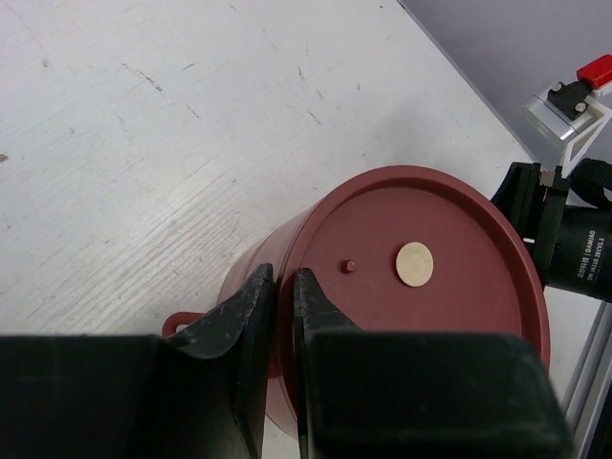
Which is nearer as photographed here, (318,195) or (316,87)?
(318,195)

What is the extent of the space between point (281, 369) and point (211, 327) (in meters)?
0.051

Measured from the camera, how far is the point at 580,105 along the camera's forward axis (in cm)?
22.9

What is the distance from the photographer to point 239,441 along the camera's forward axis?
0.078m

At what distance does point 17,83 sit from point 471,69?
0.441 metres

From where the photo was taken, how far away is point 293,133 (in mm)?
318

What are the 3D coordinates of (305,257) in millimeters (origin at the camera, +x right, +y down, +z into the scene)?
(3, 10, 159)

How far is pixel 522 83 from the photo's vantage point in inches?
16.60

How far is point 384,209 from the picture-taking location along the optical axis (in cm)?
17.5

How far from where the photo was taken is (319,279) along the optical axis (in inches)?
6.30

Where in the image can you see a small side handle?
(178, 323)

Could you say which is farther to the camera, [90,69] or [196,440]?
[90,69]

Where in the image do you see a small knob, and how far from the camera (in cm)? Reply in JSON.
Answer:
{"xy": [350, 266], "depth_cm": 16.2}

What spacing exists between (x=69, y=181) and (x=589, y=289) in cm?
33.9

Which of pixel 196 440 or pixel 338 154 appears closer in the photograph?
pixel 196 440

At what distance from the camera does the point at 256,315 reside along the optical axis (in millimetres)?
97

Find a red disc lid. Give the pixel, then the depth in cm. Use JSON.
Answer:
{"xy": [421, 239], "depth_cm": 18.0}

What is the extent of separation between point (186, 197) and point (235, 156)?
0.051 m

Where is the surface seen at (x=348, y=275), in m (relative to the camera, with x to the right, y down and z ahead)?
(0.022, 0.019, 0.165)

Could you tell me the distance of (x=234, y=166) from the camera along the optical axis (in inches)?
11.50
